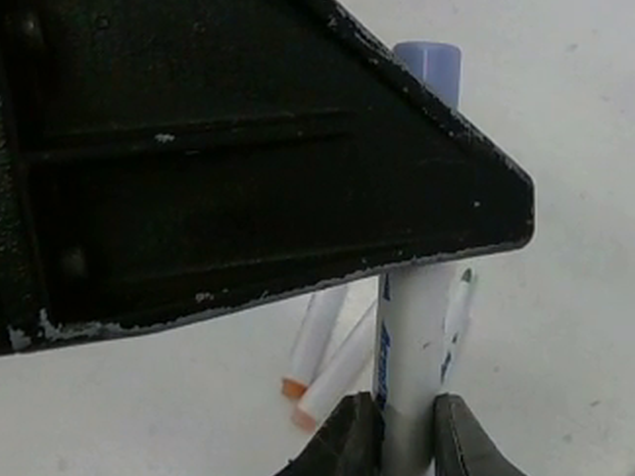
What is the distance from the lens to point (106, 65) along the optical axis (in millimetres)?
103

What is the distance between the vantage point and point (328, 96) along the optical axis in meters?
0.113

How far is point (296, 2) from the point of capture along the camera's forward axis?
0.354ft

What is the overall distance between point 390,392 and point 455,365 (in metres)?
0.207

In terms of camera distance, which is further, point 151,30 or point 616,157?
point 616,157

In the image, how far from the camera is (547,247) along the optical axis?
34.5cm

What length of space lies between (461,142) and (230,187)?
0.037 metres

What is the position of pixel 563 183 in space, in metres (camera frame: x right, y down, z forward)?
(0.116, -0.026, 0.355)

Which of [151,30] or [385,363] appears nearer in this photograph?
[151,30]

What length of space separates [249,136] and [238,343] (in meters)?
0.270

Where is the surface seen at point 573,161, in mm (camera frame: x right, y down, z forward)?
(121, -37, 358)

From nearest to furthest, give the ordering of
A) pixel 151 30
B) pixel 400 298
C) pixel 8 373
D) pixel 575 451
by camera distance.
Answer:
pixel 151 30 < pixel 400 298 < pixel 575 451 < pixel 8 373

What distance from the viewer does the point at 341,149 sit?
0.376 ft

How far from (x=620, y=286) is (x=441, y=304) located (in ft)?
0.729

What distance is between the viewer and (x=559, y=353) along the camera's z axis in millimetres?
325

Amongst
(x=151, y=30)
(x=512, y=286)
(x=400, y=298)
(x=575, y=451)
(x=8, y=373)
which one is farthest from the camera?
(x=8, y=373)

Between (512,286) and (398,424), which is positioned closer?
(398,424)

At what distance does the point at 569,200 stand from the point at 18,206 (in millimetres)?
298

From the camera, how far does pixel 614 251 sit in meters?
0.335

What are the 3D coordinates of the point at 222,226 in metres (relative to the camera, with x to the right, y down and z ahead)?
(-0.013, -0.002, 0.111)

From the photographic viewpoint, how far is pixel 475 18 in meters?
0.404

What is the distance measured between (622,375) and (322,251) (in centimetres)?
24.3

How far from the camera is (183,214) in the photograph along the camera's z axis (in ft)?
0.358
